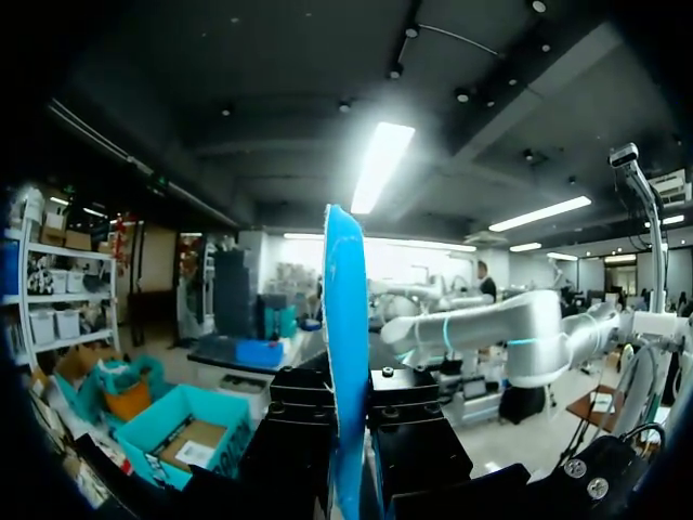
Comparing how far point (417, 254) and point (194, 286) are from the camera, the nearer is point (194, 286).
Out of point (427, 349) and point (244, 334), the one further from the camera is point (244, 334).
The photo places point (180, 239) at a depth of 3.65 meters.
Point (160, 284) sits 3.19 meters from the camera.
